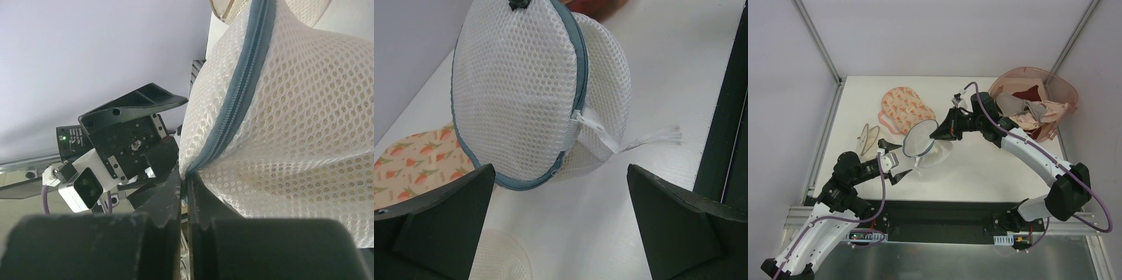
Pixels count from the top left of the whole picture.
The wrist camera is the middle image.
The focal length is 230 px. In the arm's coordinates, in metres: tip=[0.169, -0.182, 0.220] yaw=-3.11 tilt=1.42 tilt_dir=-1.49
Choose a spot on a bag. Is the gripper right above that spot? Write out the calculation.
Bag: pixel (519, 98)
Spot straight below the gripper: (607, 227)
Gap right in the picture ~ -0.027 m
Gap up in the picture ~ 0.056 m
Picture right, in the arm's axes = (cos(yaw), sin(yaw)) = (cos(-3.11), sin(-3.11)) = (-1.000, -0.032)
Picture up, in the arm's axes = (-sin(yaw), cos(yaw)) = (0.032, -1.000)
Move = gap right * picture right + gap up * picture up = -0.027 * (-1.000, -0.032) + 0.056 * (0.032, -1.000) = (0.029, -0.055) m
Target = tip + move = (0.169, -0.182) + (0.029, -0.055) = (0.198, -0.237) m
Distance to move = sqrt(0.029**2 + (-0.055)**2) = 0.062 m
Lined up (within 0.02 m)? 0.062 >= 0.02, so no
